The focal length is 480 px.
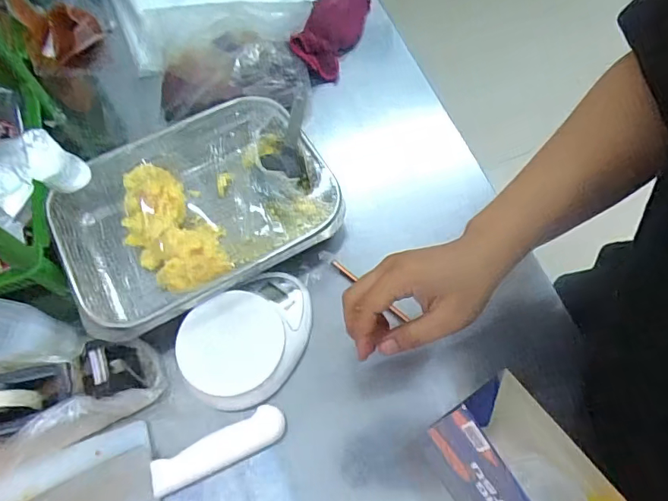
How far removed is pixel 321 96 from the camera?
65.0cm

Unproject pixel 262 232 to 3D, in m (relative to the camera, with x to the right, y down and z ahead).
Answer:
(-0.083, -0.021, 0.559)

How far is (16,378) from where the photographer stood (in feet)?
1.432

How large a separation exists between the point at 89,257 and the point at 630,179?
54.1 cm

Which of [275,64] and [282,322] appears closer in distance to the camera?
[282,322]

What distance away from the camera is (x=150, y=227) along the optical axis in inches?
20.78

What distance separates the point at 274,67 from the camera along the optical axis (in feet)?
2.045

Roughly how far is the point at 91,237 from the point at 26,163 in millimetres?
108

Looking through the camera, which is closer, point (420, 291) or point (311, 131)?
point (420, 291)

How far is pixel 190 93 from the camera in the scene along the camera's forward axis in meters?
0.625

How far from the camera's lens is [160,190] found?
0.533 m

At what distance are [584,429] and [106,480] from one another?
466 mm

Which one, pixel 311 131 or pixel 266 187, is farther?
pixel 311 131

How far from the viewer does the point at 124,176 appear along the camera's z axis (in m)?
0.572

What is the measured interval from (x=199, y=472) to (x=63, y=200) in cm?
32.6

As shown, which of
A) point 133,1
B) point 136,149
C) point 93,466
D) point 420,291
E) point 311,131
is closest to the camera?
point 420,291

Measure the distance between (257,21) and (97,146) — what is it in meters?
0.302

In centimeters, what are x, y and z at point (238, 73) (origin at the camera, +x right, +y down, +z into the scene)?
(-12.2, -22.7, 61.6)

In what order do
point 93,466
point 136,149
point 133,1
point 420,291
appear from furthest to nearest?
point 133,1
point 136,149
point 93,466
point 420,291

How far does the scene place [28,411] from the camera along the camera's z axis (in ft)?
1.395

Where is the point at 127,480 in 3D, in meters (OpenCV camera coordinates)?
(-0.194, 0.216, 0.451)

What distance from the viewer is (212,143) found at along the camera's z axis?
0.586 m

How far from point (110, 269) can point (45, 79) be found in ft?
1.127
